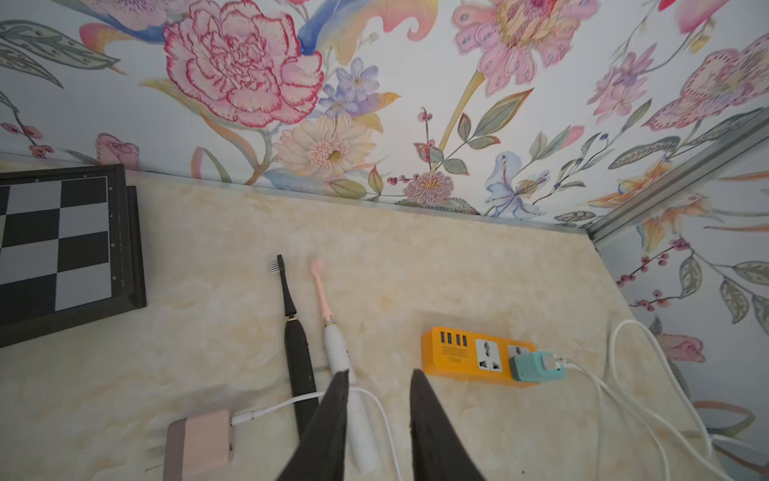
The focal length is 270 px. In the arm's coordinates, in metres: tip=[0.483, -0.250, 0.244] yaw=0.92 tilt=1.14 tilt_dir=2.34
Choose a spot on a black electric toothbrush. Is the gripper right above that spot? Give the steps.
Black electric toothbrush: pixel (297, 353)
Spot straight below the gripper: (307, 428)
Gap right in the image ≈ -0.023 m
Gap up in the image ≈ 0.059 m
Image right, in the arm's axes = (cos(yaw), sin(yaw)) = (cos(0.92), sin(0.92)) = (0.606, 0.796)
Image up, in the arm's axes = (-sin(yaw), cos(yaw)) = (-0.796, 0.606)
Move = gap right × image right + gap up × image up = -0.023 × (0.606, 0.796) + 0.059 × (-0.796, 0.606) = (-0.061, 0.017) m
Goal = tip + move = (0.483, -0.250) + (-0.061, 0.017) = (0.422, -0.233) m
Length of the move = √((-0.061)² + 0.017²) = 0.063 m
Lined up (within 0.02 m)? 0.063 ≥ 0.02, so no
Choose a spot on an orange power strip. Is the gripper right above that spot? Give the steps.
Orange power strip: pixel (460, 354)
Spot straight below the gripper: (307, 428)
Gap right in the image ≈ 0.169 m
Gap up in the image ≈ 0.071 m
Image right, in the arm's axes = (cos(yaw), sin(yaw)) = (cos(0.92), sin(0.92)) = (0.606, 0.796)
Image up, in the arm's axes = (-sin(yaw), cos(yaw)) = (-0.796, 0.606)
Move = gap right × image right + gap up × image up = 0.169 × (0.606, 0.796) + 0.071 × (-0.796, 0.606) = (0.046, 0.178) m
Goal = tip + move = (0.483, -0.250) + (0.046, 0.178) = (0.529, -0.072) m
Length of the move = √(0.046² + 0.178²) = 0.184 m
Lined up (within 0.02 m)? 0.184 ≥ 0.02, so no
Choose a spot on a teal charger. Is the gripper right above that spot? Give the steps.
Teal charger: pixel (535, 366)
Spot straight below the gripper: (307, 428)
Gap right in the image ≈ 0.239 m
Gap up in the image ≈ 0.055 m
Image right, in the arm's axes = (cos(yaw), sin(yaw)) = (cos(0.92), sin(0.92)) = (0.606, 0.796)
Image up, in the arm's axes = (-sin(yaw), cos(yaw)) = (-0.796, 0.606)
Move = gap right × image right + gap up × image up = 0.239 × (0.606, 0.796) + 0.055 × (-0.796, 0.606) = (0.101, 0.224) m
Goal = tip + move = (0.483, -0.250) + (0.101, 0.224) = (0.584, -0.026) m
Length of the move = √(0.101² + 0.224²) = 0.246 m
Lined up (within 0.02 m)? 0.246 ≥ 0.02, so no
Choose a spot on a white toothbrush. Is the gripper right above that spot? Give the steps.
White toothbrush: pixel (361, 443)
Spot straight below the gripper: (307, 428)
Gap right in the image ≈ 0.052 m
Gap up in the image ≈ -0.012 m
Image right, in the arm's axes = (cos(yaw), sin(yaw)) = (cos(0.92), sin(0.92)) = (0.606, 0.796)
Image up, in the arm's axes = (-sin(yaw), cos(yaw)) = (-0.796, 0.606)
Move = gap right × image right + gap up × image up = 0.052 × (0.606, 0.796) + (-0.012) × (-0.796, 0.606) = (0.041, 0.034) m
Goal = tip + move = (0.483, -0.250) + (0.041, 0.034) = (0.524, -0.216) m
Length of the move = √(0.041² + 0.034²) = 0.053 m
Lined up (within 0.02 m)? 0.053 ≥ 0.02, so no
